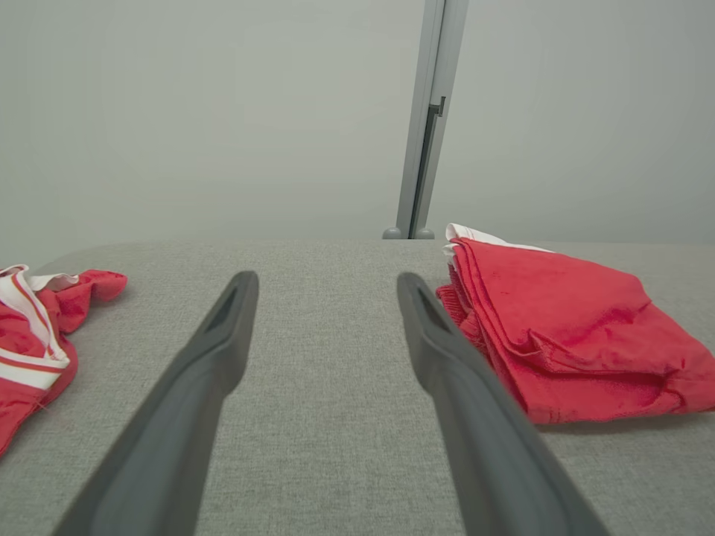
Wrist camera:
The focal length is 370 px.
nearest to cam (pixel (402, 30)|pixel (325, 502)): pixel (325, 502)
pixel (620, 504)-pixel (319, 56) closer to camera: pixel (620, 504)
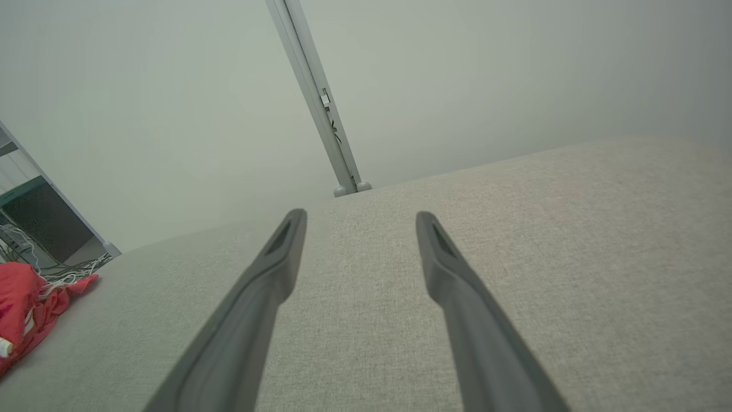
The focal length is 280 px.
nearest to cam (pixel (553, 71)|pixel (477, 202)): pixel (477, 202)
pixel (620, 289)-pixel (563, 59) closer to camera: pixel (620, 289)
